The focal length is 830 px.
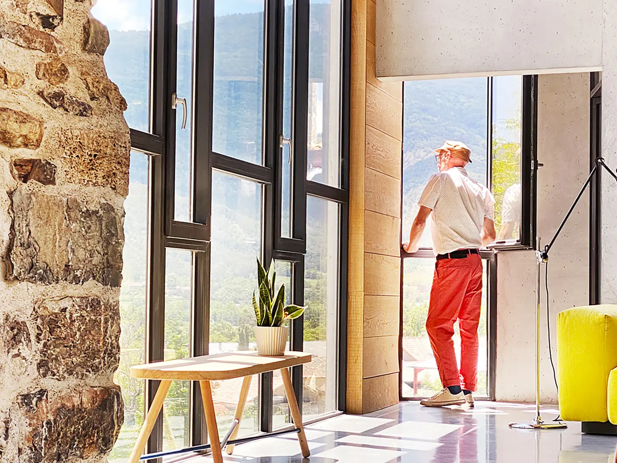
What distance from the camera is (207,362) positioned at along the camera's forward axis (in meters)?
3.25

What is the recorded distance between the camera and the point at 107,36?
4.75 ft

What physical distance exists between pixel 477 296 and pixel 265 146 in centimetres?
210

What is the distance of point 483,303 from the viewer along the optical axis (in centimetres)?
625

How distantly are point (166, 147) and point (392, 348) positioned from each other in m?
2.99

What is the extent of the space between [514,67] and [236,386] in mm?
2933

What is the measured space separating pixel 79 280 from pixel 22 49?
37 cm

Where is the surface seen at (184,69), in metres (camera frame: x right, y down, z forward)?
(-0.54, -0.71, 3.65)

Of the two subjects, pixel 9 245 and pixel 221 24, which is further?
pixel 221 24

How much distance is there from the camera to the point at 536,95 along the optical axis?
616 centimetres

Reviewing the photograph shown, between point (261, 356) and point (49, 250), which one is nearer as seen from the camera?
point (49, 250)

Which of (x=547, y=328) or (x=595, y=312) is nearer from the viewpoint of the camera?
(x=595, y=312)

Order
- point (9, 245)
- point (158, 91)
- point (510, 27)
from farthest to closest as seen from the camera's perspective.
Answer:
point (510, 27) > point (158, 91) > point (9, 245)

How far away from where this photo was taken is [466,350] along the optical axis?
226 inches

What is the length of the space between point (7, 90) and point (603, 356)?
3.81 m

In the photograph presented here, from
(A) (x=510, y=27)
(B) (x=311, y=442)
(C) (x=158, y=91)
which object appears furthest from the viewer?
(A) (x=510, y=27)

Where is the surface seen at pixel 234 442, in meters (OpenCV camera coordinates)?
(-0.32, 0.90, 3.57)

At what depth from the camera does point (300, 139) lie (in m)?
4.82

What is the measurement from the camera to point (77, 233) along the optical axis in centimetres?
135

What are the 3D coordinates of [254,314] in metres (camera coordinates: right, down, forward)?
(-0.28, 0.42, 4.26)

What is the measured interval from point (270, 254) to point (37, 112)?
3.12 metres

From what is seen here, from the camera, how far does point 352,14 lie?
5591 mm

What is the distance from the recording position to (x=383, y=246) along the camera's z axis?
580cm
